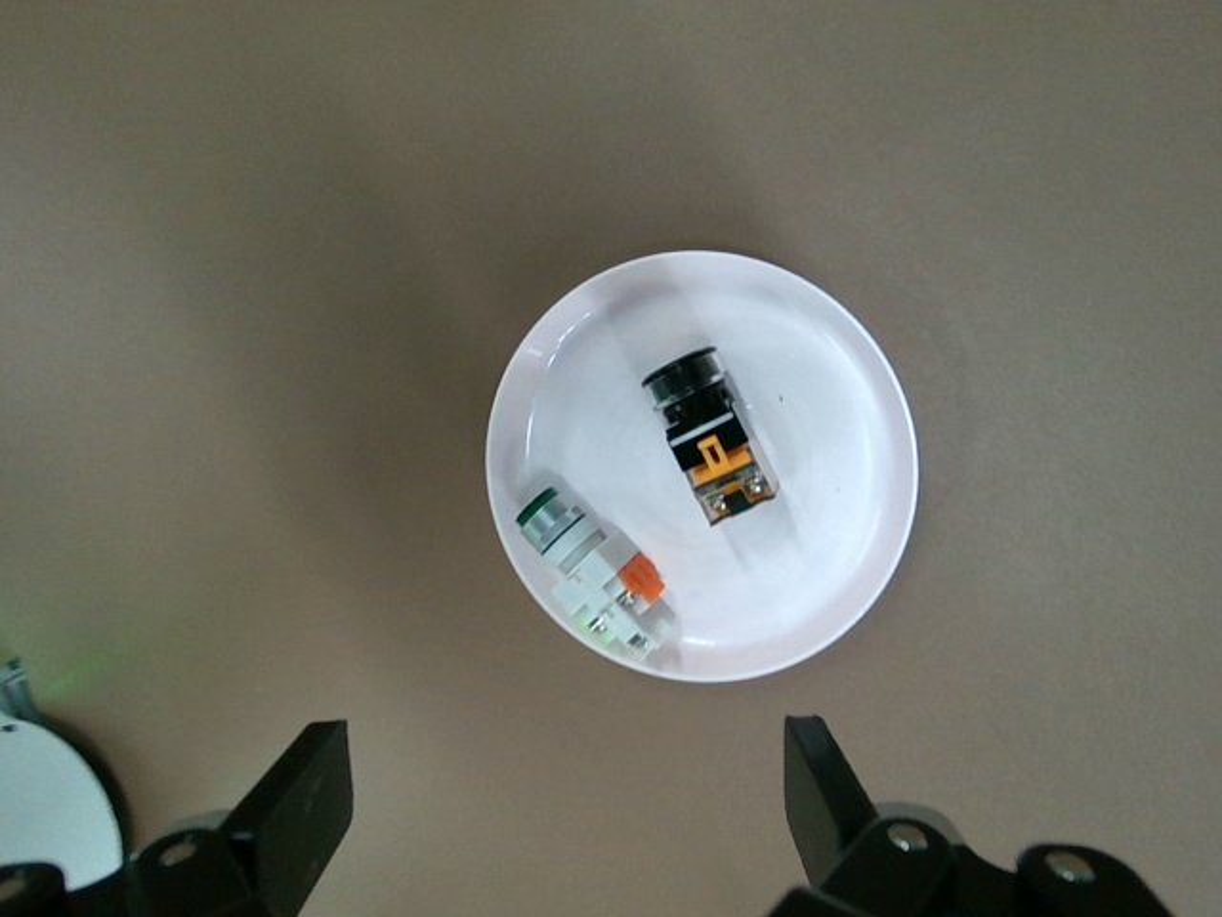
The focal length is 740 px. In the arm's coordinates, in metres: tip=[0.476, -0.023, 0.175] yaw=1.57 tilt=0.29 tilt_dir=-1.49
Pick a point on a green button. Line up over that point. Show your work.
Green button: pixel (594, 574)
Where the gripper would land: (702, 540)
Gap right in the picture ≈ -0.040 m
Gap up in the picture ≈ -0.009 m
Picture right, in the arm's axes = (cos(yaw), sin(yaw)) = (cos(1.57), sin(1.57)) = (0.001, 1.000)
Picture up, in the arm's axes = (-sin(yaw), cos(yaw)) = (-1.000, 0.001)
Move = gap right × picture right + gap up × picture up = -0.040 × (0.001, 1.000) + (-0.009) × (-1.000, 0.001) = (0.009, -0.040) m
Target = tip + move = (0.476, -0.023) + (0.009, -0.040) = (0.485, -0.063) m
Length of the move = √(0.009² + (-0.040)²) = 0.041 m
Lined up before the move (within 0.02 m)? 0.041 ≥ 0.02, so no
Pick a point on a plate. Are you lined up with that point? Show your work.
Plate: pixel (841, 411)
Where the gripper would land: (702, 540)
Gap right in the picture ≈ 0.059 m
Gap up in the picture ≈ 0.059 m
Picture right, in the arm's axes = (cos(yaw), sin(yaw)) = (cos(1.57), sin(1.57)) = (0.001, 1.000)
Picture up, in the arm's axes = (-sin(yaw), cos(yaw)) = (-1.000, 0.001)
Move = gap right × picture right + gap up × picture up = 0.059 × (0.001, 1.000) + 0.059 × (-1.000, 0.001) = (-0.059, 0.059) m
Target = tip + move = (0.476, -0.023) + (-0.059, 0.059) = (0.417, 0.036) m
Length of the move = √((-0.059)² + 0.059²) = 0.083 m
Lined up (within 0.02 m)? 0.083 ≥ 0.02, so no
